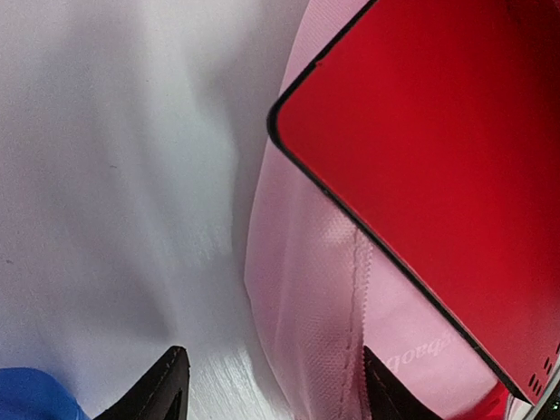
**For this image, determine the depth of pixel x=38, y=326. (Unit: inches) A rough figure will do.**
3 inches

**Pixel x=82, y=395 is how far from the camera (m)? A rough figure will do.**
0.09 metres

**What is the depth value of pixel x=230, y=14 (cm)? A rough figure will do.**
10 centimetres

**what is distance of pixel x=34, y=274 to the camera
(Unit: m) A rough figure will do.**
0.08 metres

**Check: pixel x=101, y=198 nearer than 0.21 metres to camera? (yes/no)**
Yes

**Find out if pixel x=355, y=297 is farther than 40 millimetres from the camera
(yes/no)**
Yes

